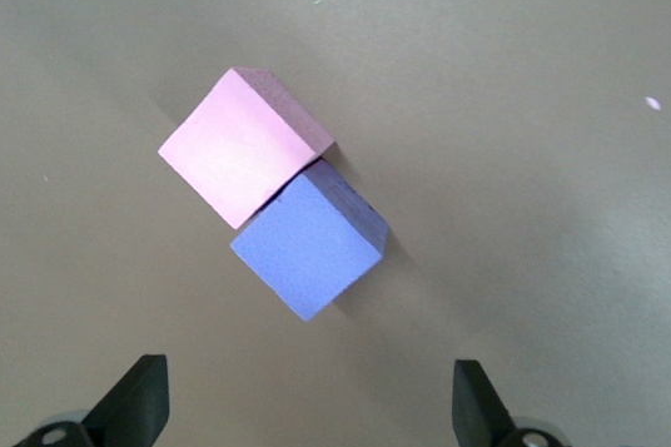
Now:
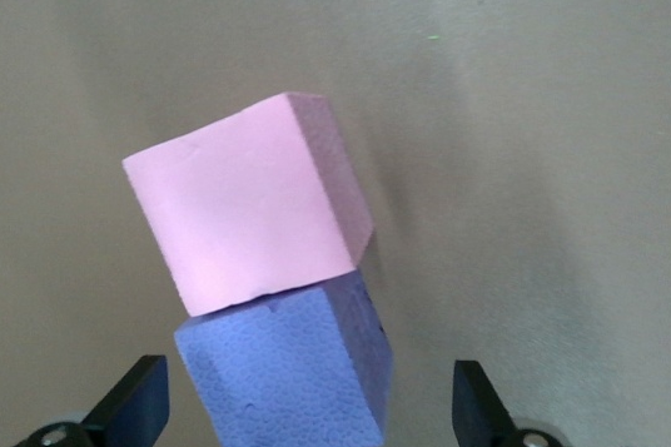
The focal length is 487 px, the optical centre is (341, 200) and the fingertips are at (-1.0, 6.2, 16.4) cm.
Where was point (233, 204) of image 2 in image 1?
[230, 147]
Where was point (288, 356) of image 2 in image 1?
[301, 225]
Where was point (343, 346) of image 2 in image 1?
[331, 205]
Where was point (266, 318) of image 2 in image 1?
[278, 208]
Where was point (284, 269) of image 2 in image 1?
[276, 173]
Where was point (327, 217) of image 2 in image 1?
[286, 129]
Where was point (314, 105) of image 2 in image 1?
[258, 74]
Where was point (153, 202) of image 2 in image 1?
[184, 167]
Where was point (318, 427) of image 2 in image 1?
[339, 263]
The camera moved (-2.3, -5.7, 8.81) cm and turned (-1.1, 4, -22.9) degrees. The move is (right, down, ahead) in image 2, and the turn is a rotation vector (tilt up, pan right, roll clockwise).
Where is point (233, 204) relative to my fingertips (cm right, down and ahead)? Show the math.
In image 1: (230, 147)
Lens distortion: small
With the camera's turn undone = (230, 147) rotated by (1.1, -4, 22.9) degrees = (226, 90)
Parallax in y = 90 − 204 = -114 px
Pixels from centre = 90 − 200 = -110 px
Depth = (focal length × move down − pixels from centre × move ahead) / parallax = (487 × (-5.7) − (-110) × 8.81) / (-114) = (-2775.9 − (-969.1)) / (-114) = -1806.8 / (-114) = 15.8 cm
Right of the camera = (x − centre x) × depth / focal length = (233 − 341) × 15.8 / 487 = -3.5 cm
Down from the camera = (y − centre y) × depth / focal length = (204 − 200) × 15.8 / 487 = 0.1 cm
From the fingertips = (right, down, depth) − fingertips = (-3.5, 0.1, 15.8) − (-1.0, 6.2, 16.4) = (-2.5, -6.1, -0.6) cm
Is that point where the fingertips would close? no
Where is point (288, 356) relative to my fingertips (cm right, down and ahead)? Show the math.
In image 1: (301, 225)
Lens distortion: small
With the camera's turn undone = (301, 225) rotated by (1.1, -4, 22.9) degrees = (263, 192)
Parallax in y = 192 − 356 = -164 px
Pixels from centre = 192 − 200 = -8 px
Depth = (focal length × move down − pixels from centre × move ahead) / parallax = (487 × (-5.7) − (-8) × 8.81) / (-164) = (-2775.9 − (-70.48)) / (-164) = -2705.42 / (-164) = 16.5 cm
Right of the camera = (x − centre x) × depth / focal length = (288 − 341) × 16.5 / 487 = -1.8 cm
Down from the camera = (y − centre y) × depth / focal length = (356 − 200) × 16.5 / 487 = 5.3 cm
From the fingertips = (right, down, depth) − fingertips = (-1.8, 5.3, 16.5) − (-1.0, 6.2, 16.4) = (-0.8, -0.9, 0.1) cm
Is that point where the fingertips would close? yes
